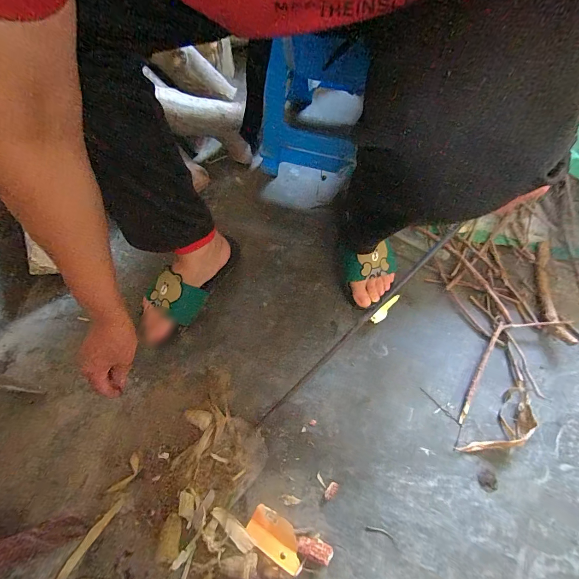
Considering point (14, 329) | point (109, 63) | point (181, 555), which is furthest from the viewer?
point (14, 329)

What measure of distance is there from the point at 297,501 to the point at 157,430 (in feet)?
0.78

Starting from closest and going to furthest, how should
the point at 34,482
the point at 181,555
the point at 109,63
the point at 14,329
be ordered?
1. the point at 109,63
2. the point at 181,555
3. the point at 34,482
4. the point at 14,329

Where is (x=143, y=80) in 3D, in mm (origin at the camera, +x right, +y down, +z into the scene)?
(-159, -224, 350)

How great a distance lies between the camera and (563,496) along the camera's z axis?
1.516 feet

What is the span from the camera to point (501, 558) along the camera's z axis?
426 millimetres

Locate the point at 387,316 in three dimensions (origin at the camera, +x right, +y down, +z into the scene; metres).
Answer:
(0.171, 0.049, 0.581)

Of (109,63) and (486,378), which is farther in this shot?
(486,378)

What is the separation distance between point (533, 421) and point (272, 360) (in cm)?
40.1

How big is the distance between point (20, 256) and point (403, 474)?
2.426ft

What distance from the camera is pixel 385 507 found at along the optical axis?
446mm

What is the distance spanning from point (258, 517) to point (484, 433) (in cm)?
36.1

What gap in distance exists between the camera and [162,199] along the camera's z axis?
17.03 inches

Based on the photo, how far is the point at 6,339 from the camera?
0.54 meters

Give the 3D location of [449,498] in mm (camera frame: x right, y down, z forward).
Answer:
(225, 299, 455)

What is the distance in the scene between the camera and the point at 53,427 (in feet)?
1.57

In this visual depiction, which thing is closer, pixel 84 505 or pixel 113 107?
pixel 113 107

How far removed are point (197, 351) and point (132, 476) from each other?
0.686 ft

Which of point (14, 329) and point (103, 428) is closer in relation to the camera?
point (103, 428)

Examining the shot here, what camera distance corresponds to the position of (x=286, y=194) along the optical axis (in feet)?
2.36

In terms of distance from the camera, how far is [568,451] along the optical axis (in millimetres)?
492

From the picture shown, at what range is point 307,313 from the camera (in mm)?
586

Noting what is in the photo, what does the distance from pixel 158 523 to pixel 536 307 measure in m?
0.70
